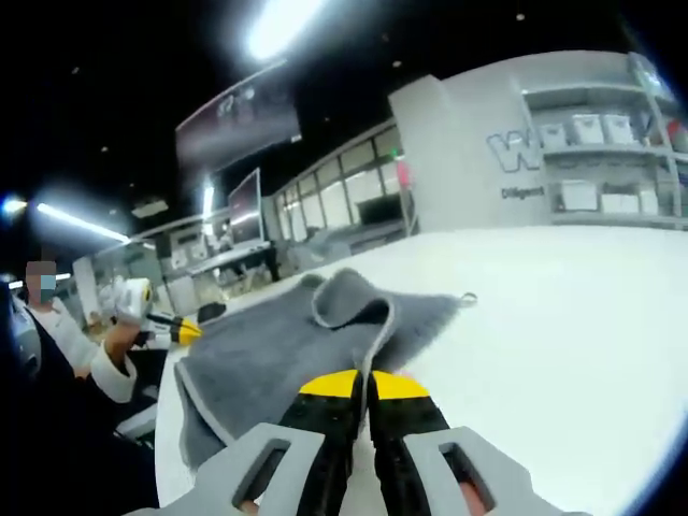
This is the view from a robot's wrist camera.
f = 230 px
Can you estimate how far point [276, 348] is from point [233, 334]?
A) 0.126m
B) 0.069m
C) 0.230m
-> A
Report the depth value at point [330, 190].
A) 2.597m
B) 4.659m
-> B
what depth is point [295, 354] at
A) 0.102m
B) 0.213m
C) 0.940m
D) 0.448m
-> B
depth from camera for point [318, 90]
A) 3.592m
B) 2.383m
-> B
